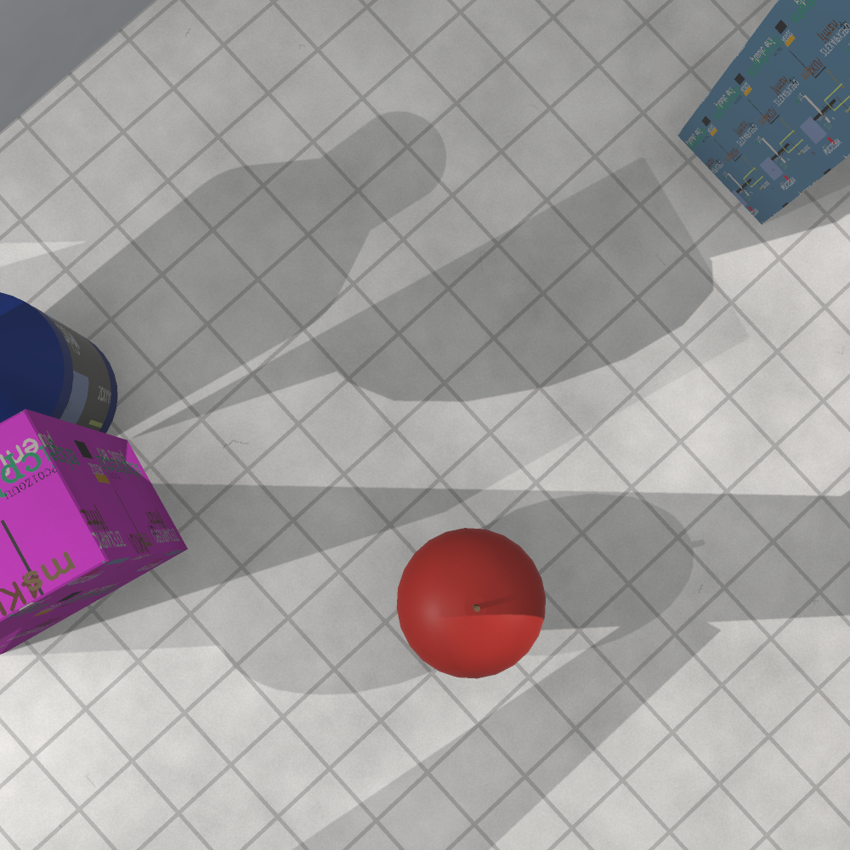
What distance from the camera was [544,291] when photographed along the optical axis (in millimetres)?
604

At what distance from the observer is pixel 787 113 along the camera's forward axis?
20.01 inches

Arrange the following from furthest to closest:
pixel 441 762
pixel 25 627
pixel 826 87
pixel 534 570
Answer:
pixel 441 762 → pixel 534 570 → pixel 25 627 → pixel 826 87

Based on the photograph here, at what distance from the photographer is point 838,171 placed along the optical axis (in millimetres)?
613

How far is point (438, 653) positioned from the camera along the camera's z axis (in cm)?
53.7

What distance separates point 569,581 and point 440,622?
8.9 cm

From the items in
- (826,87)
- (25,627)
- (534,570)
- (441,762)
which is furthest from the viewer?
(441,762)

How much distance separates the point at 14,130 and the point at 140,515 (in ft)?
0.71

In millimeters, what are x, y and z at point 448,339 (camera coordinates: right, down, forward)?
(11, -42, 601)

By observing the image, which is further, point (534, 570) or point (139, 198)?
point (139, 198)

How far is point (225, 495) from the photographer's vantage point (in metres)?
0.59

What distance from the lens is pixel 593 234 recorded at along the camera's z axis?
1.992ft

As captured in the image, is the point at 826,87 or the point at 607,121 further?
the point at 607,121

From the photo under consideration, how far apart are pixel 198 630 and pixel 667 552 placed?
22.9 cm

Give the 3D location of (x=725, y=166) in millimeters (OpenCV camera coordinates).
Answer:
(145, -125, 593)

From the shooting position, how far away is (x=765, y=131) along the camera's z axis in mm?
535

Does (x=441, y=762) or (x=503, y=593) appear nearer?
(x=503, y=593)

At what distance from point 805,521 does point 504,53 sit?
0.28m

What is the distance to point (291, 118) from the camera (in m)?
0.61

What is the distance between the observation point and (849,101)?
0.46 m

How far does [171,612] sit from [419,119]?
10.62 inches

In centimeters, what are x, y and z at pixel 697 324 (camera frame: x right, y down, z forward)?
(13.4, -5.0, 60.5)

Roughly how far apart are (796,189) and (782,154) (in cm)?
2.2
